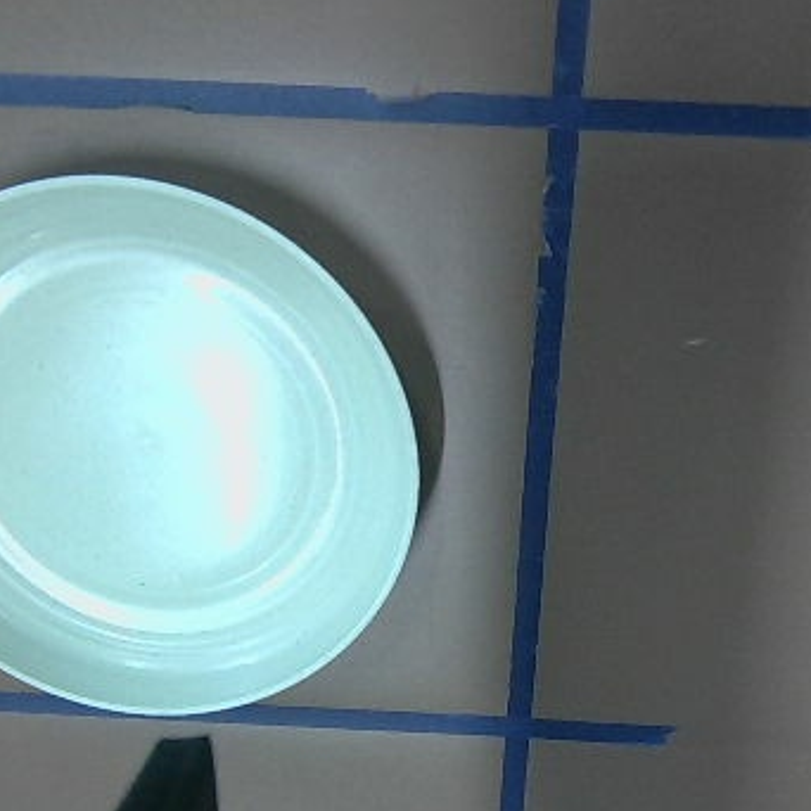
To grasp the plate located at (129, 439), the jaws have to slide left.
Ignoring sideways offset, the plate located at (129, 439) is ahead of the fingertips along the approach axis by 23.8cm.
